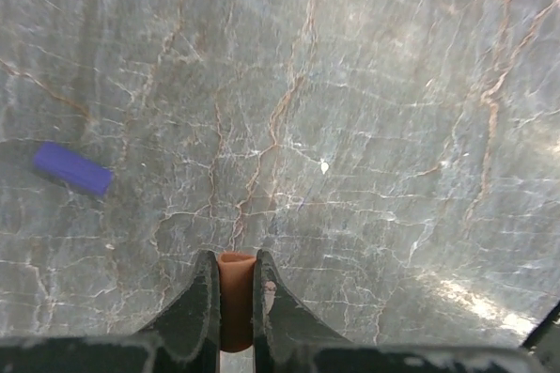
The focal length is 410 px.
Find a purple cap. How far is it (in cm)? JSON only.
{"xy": [57, 161], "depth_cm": 16.8}
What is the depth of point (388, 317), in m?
0.218
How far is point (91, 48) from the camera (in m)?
0.163
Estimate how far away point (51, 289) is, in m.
0.195
